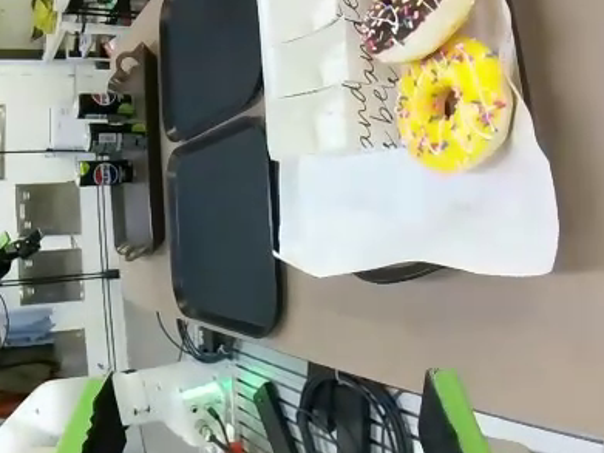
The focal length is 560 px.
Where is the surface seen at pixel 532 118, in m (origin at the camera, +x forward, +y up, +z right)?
(0.327, 0.067, 0.143)

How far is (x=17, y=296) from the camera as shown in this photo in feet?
11.773

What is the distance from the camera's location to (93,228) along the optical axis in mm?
3875

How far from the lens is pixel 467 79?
0.319 m

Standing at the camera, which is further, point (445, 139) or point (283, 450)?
point (283, 450)

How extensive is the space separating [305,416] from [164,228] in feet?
1.158

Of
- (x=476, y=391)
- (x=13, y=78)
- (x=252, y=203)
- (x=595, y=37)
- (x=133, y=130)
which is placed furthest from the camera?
(x=13, y=78)

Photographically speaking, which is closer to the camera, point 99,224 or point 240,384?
point 240,384

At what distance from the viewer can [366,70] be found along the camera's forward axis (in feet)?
1.267

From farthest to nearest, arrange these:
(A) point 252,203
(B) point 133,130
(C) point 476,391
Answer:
(B) point 133,130, (A) point 252,203, (C) point 476,391

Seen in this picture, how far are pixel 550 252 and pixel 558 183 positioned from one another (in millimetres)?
53

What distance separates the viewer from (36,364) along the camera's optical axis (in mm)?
3594

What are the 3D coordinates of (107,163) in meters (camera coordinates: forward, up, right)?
(0.888, 0.106, -0.320)

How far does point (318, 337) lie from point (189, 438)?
1.899ft

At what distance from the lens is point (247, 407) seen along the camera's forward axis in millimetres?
956

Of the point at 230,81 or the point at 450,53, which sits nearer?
the point at 450,53

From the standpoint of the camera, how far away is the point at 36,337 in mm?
3614

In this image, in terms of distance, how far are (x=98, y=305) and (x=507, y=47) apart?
3.922m

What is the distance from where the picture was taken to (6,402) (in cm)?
344.8

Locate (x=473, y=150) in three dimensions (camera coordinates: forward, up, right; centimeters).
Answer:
(32.2, 4.5, 10.2)

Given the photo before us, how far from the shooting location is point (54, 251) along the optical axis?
12.274ft

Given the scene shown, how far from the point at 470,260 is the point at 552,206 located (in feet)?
0.210

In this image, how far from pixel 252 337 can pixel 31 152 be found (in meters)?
3.682
